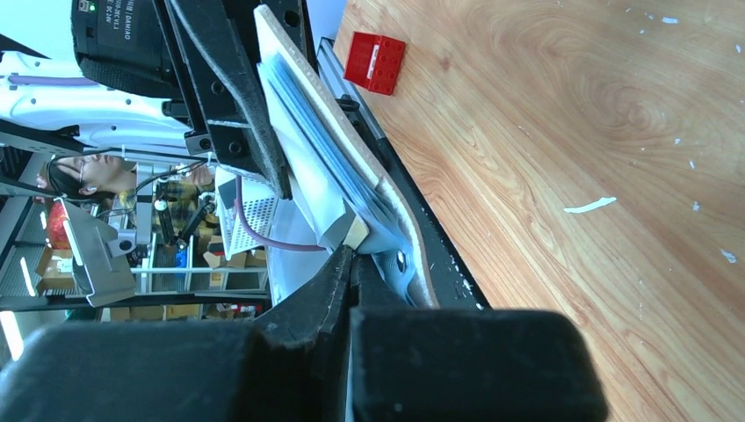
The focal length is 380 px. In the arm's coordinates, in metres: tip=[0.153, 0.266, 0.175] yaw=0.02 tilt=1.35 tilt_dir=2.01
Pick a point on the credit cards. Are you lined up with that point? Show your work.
Credit cards: at (321, 198)
Going straight down, the gripper lands at: (600, 265)
Gap right in the image ~ 0.017 m (measured in the arm's xy plane; from this camera angle, the point appears left of the landing spot)
Gap up in the image ~ 0.017 m
Image right, in the arm's axes = (cos(yaw), sin(yaw)) = (cos(0.02), sin(0.02)) = (1.000, 0.020)
Image up, in the arm's axes = (-sin(yaw), cos(yaw)) = (-0.020, 1.000)
Move = gap right * image right + gap up * image up = 0.017 * (1.000, 0.020) + 0.017 * (-0.020, 1.000) = (0.017, 0.017) m
Goal = tip + move = (0.153, 0.266) + (0.017, 0.017) = (0.170, 0.283) m
Distance to move = sqrt(0.017**2 + 0.017**2) = 0.024 m
Lined up (within 0.02 m)? 0.024 >= 0.02, so no
